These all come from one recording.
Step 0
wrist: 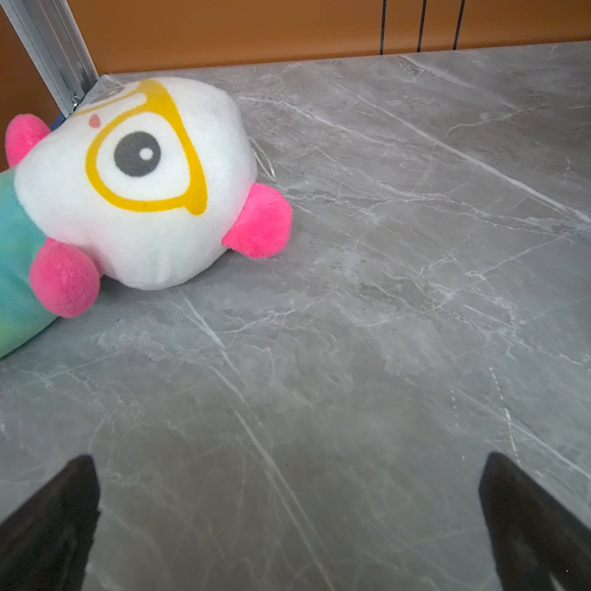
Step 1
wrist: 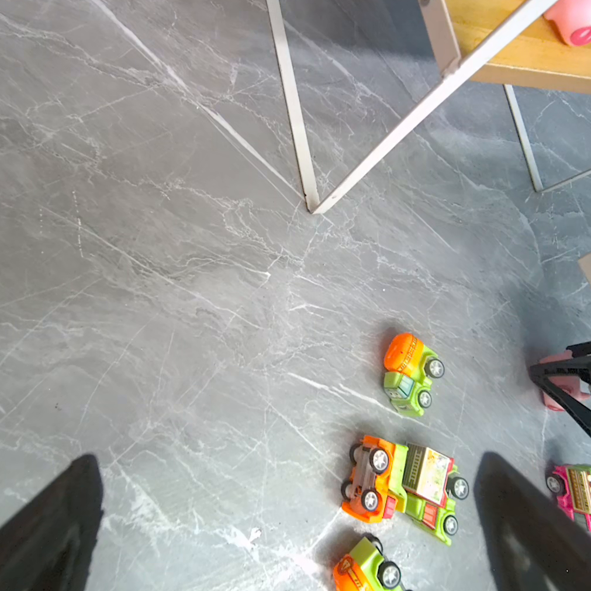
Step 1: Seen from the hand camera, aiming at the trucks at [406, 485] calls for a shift down.
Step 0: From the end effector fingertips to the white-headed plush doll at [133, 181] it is 12.8 cm.
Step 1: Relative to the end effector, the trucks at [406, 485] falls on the right.
